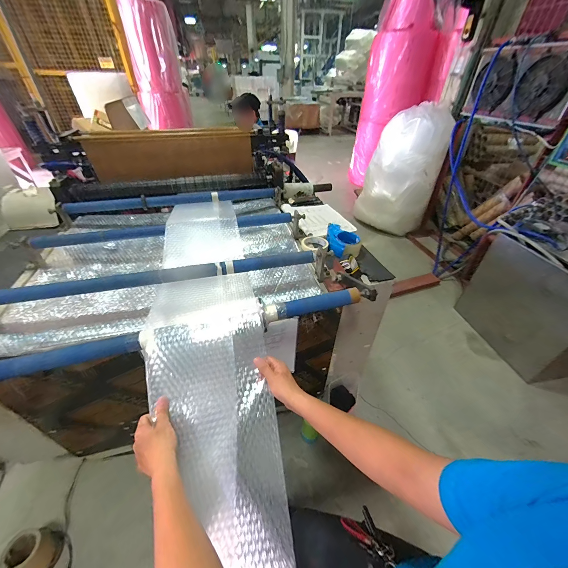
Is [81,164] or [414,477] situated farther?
[81,164]

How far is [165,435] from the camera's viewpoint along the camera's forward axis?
436 millimetres

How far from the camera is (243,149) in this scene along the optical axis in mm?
1259

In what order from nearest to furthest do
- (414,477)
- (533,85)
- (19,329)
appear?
(414,477) → (19,329) → (533,85)

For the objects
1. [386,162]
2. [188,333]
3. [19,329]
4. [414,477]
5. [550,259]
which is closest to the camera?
[414,477]

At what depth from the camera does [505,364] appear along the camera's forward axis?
1.44m

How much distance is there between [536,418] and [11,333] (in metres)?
2.01

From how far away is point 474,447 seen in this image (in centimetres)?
122.5

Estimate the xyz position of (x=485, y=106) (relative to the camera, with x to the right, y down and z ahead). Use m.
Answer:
(1.318, -1.161, 1.699)

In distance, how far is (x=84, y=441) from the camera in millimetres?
864

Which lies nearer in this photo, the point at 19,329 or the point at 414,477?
the point at 414,477

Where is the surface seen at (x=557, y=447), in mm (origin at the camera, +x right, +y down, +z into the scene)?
(1157, 692, 1098)

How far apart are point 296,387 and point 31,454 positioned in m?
1.27

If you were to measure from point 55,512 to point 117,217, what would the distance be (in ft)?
4.01

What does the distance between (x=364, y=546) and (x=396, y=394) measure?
93.9 cm

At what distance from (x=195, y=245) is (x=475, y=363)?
1.67 metres

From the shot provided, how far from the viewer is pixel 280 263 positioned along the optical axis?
70.3 cm

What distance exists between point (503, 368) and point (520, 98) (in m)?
1.63

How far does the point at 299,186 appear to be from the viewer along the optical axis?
128.8cm

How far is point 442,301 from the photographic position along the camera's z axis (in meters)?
1.87

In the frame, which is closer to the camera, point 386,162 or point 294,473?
point 294,473

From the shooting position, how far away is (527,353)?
157.0 centimetres

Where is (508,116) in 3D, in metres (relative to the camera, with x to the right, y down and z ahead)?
(1.397, -1.041, 1.611)
